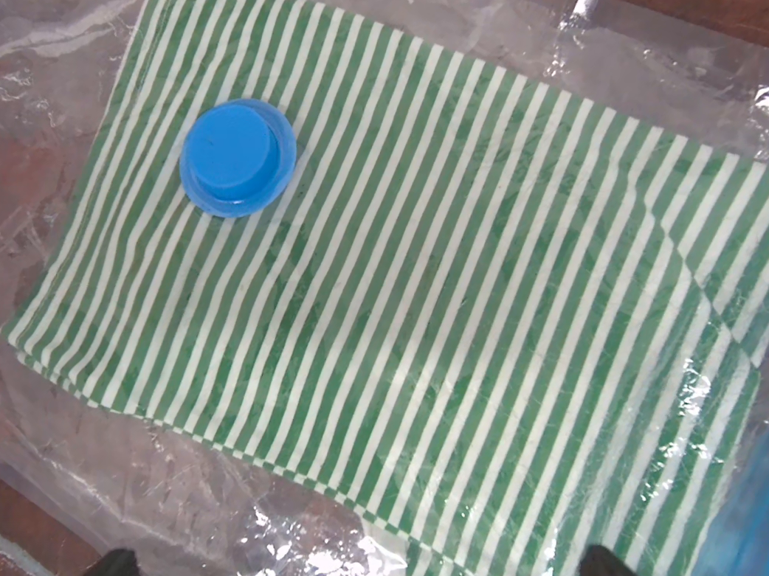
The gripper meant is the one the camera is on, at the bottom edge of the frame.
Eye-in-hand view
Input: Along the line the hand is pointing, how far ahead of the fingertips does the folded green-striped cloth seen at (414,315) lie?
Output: 12.2cm
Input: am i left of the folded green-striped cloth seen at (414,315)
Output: yes
